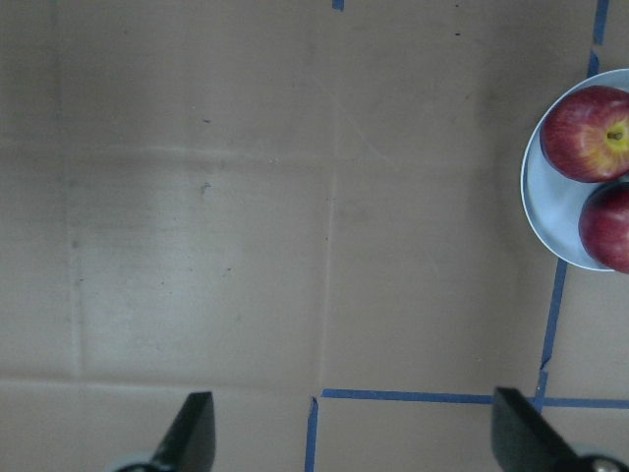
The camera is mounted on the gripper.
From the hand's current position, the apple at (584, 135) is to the right.
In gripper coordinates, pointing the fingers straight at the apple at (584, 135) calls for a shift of 19.6 cm to the right and 11.7 cm up.
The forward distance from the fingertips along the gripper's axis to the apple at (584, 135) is 21.1 cm.
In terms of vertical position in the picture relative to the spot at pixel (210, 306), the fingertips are further down.
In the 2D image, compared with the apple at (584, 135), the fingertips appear lower.
